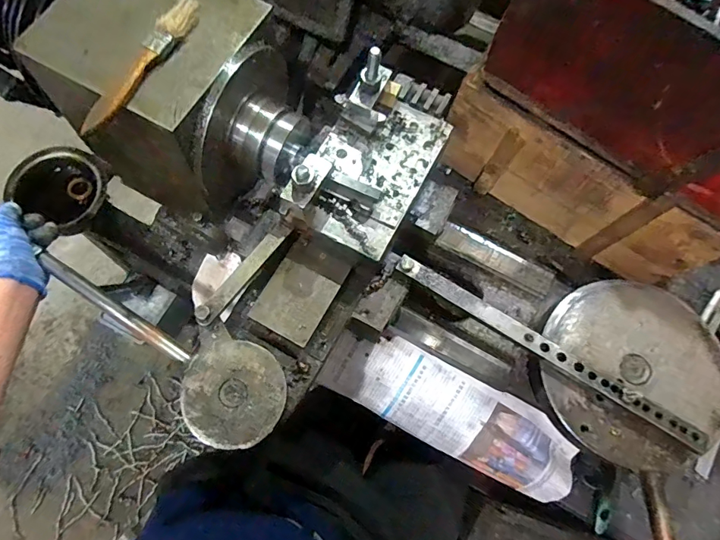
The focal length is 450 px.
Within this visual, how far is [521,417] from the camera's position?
1.824ft

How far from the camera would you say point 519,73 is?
1.720ft

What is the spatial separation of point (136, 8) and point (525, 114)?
0.428 meters

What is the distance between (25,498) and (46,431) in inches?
6.84

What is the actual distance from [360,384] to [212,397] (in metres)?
0.224

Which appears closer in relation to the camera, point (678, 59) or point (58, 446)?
point (678, 59)

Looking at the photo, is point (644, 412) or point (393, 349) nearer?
point (644, 412)

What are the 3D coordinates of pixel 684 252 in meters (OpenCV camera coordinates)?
(0.376, -0.018, 0.567)

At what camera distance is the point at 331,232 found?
1.456ft

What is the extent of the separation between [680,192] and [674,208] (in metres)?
0.026

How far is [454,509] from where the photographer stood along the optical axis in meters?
0.573

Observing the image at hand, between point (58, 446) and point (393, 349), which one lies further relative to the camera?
point (58, 446)

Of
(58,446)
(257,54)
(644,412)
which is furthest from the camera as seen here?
(58,446)

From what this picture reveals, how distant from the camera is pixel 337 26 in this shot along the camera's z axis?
1.918 ft

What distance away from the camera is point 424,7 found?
0.596 metres

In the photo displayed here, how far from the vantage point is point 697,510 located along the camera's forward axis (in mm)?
570

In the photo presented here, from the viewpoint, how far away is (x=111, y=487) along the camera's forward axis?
111.1 centimetres

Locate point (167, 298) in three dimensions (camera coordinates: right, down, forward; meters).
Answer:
(-0.300, 0.045, 0.659)

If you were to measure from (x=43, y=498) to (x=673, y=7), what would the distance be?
1.529 meters

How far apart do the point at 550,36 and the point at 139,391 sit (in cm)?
123.8

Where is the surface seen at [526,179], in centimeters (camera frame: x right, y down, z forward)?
(22.0, -11.9, 63.6)

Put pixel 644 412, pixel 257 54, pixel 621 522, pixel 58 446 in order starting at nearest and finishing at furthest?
pixel 257 54 < pixel 644 412 < pixel 621 522 < pixel 58 446

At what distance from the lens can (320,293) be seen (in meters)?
0.458
